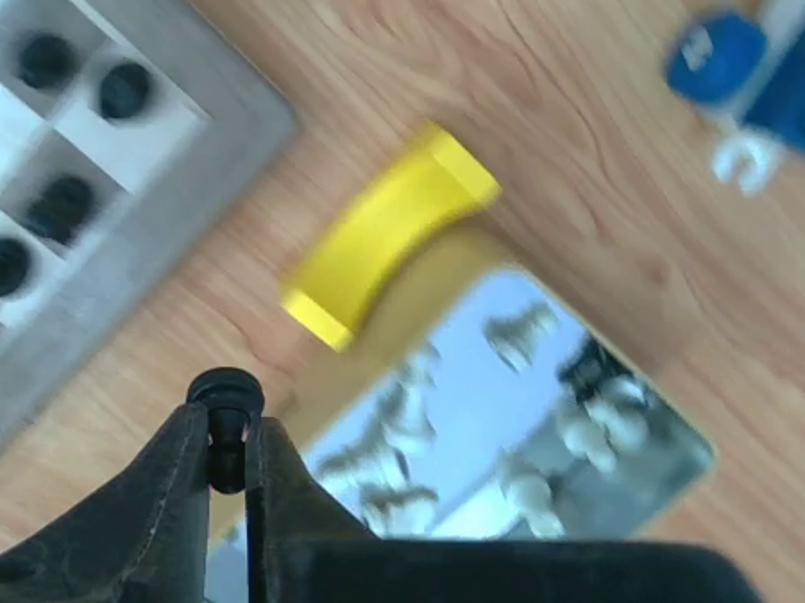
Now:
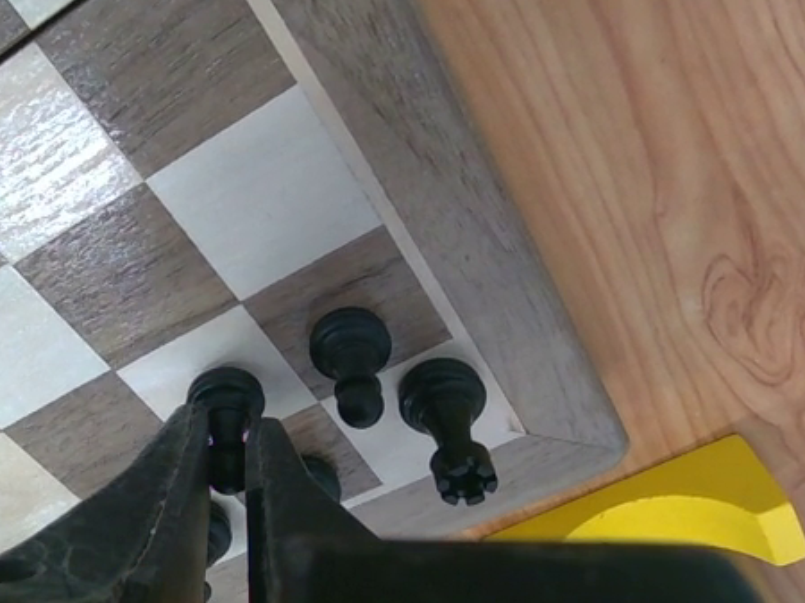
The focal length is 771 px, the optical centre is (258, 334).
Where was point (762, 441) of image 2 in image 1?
[456, 125]
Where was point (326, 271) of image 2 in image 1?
[10, 10]
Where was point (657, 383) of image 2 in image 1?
[341, 91]
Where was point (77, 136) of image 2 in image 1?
out of view
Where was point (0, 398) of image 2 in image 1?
out of view
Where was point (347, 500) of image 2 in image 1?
[110, 214]
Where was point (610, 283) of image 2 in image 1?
[259, 12]
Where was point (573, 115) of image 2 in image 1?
out of view
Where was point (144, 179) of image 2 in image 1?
out of view
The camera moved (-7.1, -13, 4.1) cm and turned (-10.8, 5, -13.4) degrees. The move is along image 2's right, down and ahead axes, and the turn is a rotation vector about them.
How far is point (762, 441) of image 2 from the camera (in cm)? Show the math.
Same point in image 1: (456, 125)
Lens distortion: small
Without the rotation = (456, 125) rotated by (10.8, -5, 13.4) degrees = (459, 14)
Shift in y = 14 − 441 = -427 px
Pixels from centre = 14 − 334 = -320 px
Depth = (focal length × move down − pixels from centre × move ahead) ÷ shift = (771 × (-13) − (-320) × 4.1) ÷ (-427) = (-10023 − (-1312)) ÷ (-427) = -8711 ÷ (-427) = 20.4 cm
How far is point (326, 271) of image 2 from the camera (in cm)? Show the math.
Same point in image 1: (10, 10)
Lens distortion: small
Without the rotation = (10, 10) rotated by (10.8, -5, 13.4) degrees = (14, -258)
Shift in y = -258 − 271 = -529 px
Pixels from centre = -258 − 334 = -592 px
Depth = (focal length × move down − pixels from centre × move ahead) ÷ shift = (771 × (-13) − (-592) × 4.1) ÷ (-529) = (-10023 − (-2427.2)) ÷ (-529) = -7595.8 ÷ (-529) = 14.4 cm
